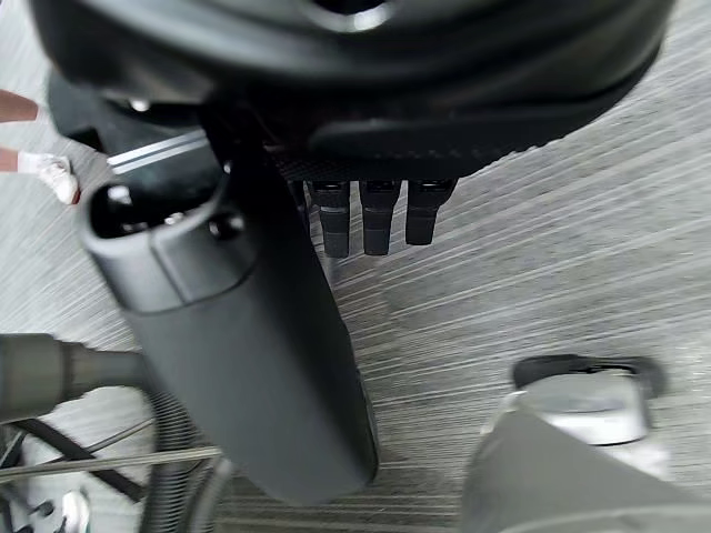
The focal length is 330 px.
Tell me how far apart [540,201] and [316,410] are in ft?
1.94

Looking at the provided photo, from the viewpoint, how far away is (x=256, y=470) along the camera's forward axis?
0.07 m

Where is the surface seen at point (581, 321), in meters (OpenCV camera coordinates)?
(0.340, 0.078, 0.518)

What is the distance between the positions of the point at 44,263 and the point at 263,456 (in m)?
1.68

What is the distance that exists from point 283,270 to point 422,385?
0.64 meters

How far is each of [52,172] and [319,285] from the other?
1398mm

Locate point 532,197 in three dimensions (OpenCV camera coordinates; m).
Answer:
(0.286, -0.124, 0.560)

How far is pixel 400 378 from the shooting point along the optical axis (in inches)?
26.45

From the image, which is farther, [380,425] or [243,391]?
[380,425]

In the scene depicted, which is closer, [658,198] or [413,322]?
[658,198]

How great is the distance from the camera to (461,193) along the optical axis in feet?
2.05

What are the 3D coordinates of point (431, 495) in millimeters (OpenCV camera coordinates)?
(131, 423, 629)

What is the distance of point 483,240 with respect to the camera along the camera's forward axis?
59.7 cm

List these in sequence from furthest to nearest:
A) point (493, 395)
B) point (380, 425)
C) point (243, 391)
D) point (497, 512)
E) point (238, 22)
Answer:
point (380, 425), point (493, 395), point (497, 512), point (243, 391), point (238, 22)

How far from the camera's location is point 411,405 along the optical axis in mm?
657

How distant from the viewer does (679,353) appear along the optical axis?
459 mm

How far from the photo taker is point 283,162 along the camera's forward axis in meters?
0.07

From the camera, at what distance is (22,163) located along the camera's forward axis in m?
1.02

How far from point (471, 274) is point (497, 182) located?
0.17m

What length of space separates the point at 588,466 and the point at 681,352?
0.46m

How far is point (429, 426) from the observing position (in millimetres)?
636

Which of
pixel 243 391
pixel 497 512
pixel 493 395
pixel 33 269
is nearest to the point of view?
pixel 243 391

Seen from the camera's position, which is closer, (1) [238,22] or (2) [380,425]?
(1) [238,22]
